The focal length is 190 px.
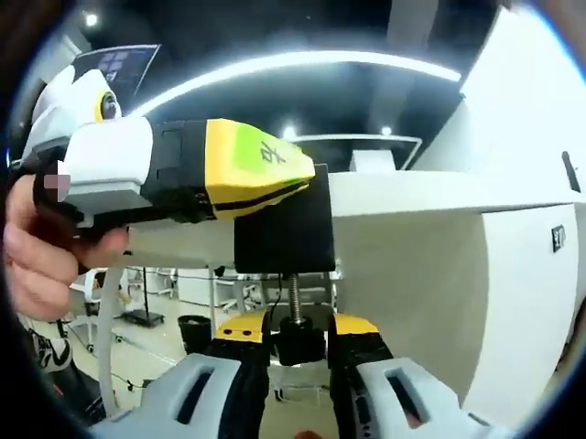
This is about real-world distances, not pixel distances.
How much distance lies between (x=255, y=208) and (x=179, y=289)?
9.893 feet

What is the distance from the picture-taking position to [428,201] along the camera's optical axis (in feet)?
0.289

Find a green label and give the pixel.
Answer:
[263, 157]

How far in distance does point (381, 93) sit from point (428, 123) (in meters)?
1.182

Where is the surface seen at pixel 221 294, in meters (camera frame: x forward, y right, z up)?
(2.373, -1.124, -1.039)

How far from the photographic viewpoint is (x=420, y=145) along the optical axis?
3.131 m

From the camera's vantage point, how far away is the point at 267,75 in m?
1.951

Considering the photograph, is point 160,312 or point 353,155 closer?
point 160,312

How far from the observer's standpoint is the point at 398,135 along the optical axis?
2974 mm

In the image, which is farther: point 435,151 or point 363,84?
point 435,151

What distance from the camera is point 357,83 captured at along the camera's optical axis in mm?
2075

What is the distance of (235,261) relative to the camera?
8.9 cm

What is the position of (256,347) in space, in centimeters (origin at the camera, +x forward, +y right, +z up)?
(6.9, -2.0, -5.5)

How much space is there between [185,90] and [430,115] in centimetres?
364.2

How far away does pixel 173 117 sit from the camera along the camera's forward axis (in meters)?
2.332

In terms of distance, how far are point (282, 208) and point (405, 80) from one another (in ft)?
9.740

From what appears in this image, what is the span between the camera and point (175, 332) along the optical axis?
1.189m
